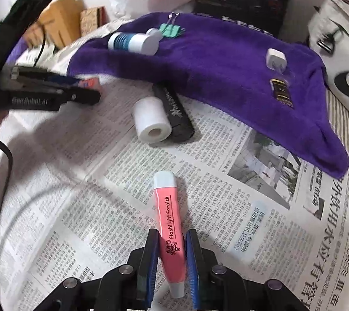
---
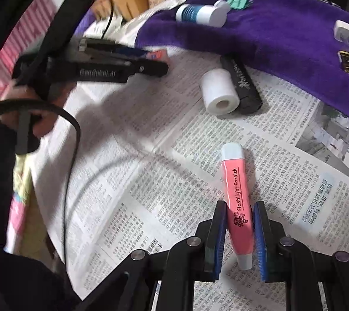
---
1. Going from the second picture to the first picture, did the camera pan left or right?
right
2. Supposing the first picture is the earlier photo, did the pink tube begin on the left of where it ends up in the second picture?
yes
